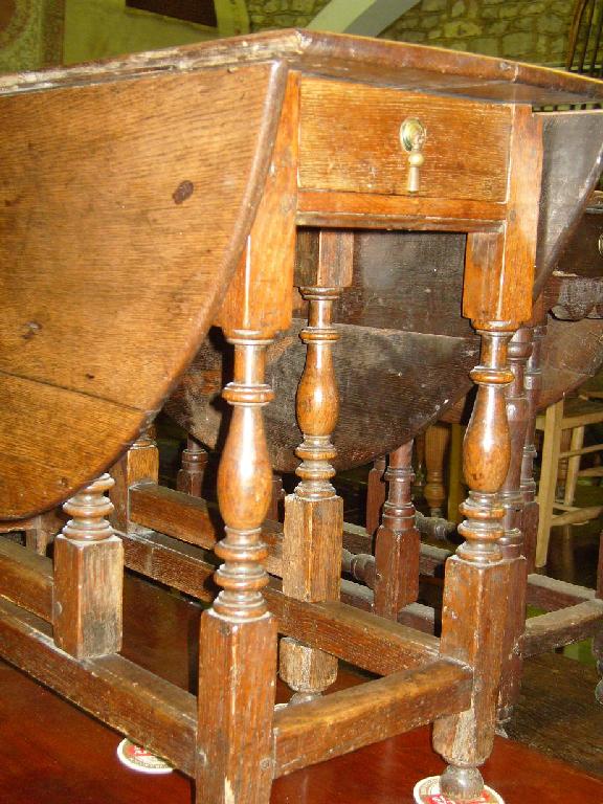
**Report the depth value at the circular coaster seen at 439,798. Tell me briefly.**
About 169 centimetres from the camera.

**Given the drawer front and the turned table leg seen at 317,469, return the one farther from the camera. Tell me briefly.**
It would be the turned table leg.

**The bulbous turned baluster seen at 477,578 further away than the wooden stretcher rail seen at 207,527?**
no

